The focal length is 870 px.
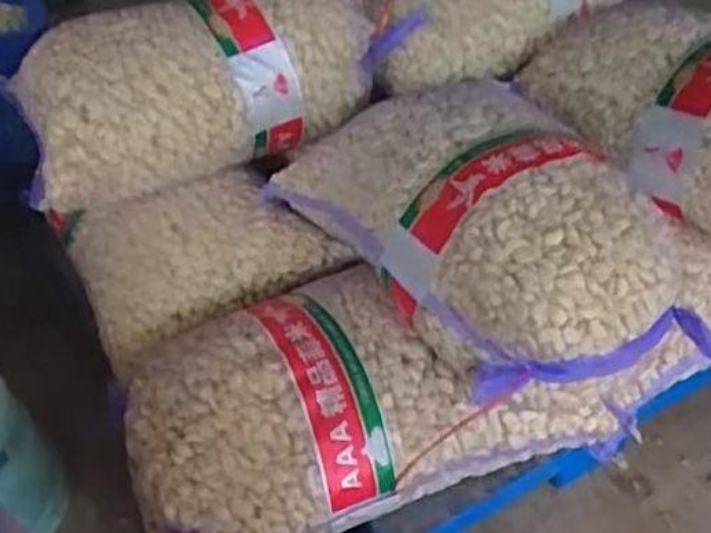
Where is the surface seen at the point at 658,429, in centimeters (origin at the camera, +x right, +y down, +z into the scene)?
(47.9, 25.8, 138.1)

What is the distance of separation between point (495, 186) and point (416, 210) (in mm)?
111

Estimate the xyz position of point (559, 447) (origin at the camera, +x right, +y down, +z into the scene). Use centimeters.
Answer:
(28.2, 25.0, 120.7)

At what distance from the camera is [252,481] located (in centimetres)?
108.2

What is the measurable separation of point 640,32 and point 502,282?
1.718 ft

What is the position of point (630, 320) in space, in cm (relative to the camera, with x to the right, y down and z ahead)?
(32.9, 6.5, 104.5)

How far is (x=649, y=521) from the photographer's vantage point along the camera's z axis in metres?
1.320

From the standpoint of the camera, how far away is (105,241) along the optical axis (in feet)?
4.597

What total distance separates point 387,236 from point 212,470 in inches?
14.77

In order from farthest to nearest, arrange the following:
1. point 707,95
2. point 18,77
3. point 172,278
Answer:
point 18,77, point 172,278, point 707,95

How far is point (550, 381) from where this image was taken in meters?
1.068

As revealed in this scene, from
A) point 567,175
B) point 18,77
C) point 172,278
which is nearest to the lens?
point 567,175

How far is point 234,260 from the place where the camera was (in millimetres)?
1330

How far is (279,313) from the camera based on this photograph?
1.209m

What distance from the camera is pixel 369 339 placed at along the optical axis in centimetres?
114.6

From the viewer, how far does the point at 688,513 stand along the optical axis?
51.48 inches

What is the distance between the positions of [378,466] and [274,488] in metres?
0.132

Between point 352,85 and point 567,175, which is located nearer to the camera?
point 567,175

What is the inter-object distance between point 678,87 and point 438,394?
22.01 inches

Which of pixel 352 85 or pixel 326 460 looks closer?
pixel 326 460

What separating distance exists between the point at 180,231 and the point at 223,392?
339 millimetres

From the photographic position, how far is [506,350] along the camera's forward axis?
3.407ft
